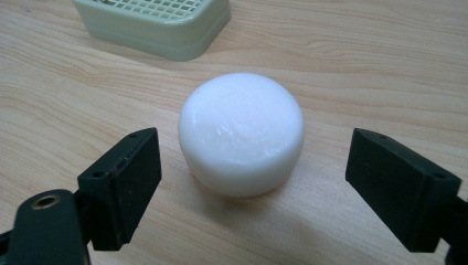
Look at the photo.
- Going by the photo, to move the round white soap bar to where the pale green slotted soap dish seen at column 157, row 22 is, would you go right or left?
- Left.
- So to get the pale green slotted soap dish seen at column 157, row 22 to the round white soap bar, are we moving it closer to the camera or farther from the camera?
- Closer.
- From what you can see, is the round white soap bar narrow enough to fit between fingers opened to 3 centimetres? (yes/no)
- No.
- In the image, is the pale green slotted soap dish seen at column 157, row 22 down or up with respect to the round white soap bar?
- Up.
